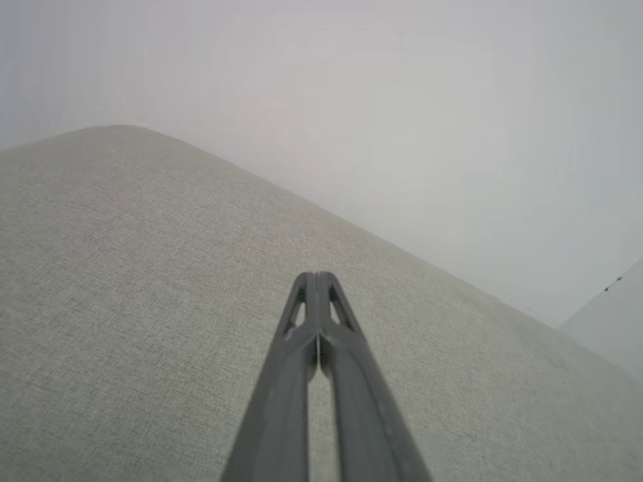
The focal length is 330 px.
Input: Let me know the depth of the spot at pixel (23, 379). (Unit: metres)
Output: 0.165 m
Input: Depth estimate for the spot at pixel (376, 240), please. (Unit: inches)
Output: 19.9 in
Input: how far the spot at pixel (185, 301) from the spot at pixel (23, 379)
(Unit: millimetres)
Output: 103 mm
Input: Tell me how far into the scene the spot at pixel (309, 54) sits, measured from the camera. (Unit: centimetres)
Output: 58.4 cm
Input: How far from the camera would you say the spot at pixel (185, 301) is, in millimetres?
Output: 245 mm
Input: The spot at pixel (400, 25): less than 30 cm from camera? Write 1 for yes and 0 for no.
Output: 0
